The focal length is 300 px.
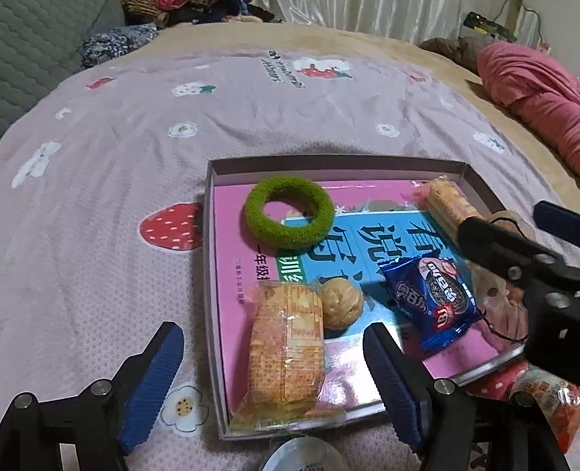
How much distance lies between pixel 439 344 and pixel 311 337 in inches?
3.75

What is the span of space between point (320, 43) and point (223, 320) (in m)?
0.972

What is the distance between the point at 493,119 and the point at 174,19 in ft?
4.825

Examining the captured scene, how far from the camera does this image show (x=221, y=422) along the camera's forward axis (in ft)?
0.420

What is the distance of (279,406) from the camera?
0.129 metres

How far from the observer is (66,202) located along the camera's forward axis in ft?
0.799

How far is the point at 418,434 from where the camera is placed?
61mm

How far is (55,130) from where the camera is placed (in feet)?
1.086

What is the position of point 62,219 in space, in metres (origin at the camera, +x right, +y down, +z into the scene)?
(-0.221, -0.018, 0.229)

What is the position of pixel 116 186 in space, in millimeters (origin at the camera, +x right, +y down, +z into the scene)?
(-177, -52, 266)

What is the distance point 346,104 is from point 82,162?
382 mm

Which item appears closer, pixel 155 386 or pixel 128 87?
pixel 155 386

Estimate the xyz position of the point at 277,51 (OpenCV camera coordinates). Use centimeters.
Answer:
(-2.6, -45.5, 63.8)

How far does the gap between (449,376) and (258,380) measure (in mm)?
141

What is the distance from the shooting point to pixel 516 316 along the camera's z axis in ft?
0.613

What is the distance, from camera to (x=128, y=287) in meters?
0.197

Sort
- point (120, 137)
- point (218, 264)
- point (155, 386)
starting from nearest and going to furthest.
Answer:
point (155, 386) → point (218, 264) → point (120, 137)

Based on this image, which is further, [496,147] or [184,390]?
[496,147]

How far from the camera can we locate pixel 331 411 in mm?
135

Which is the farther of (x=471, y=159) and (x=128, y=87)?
(x=128, y=87)

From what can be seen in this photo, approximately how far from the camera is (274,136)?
33.1cm

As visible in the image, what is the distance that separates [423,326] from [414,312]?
0.51 inches

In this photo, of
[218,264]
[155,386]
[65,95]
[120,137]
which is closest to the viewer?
[155,386]
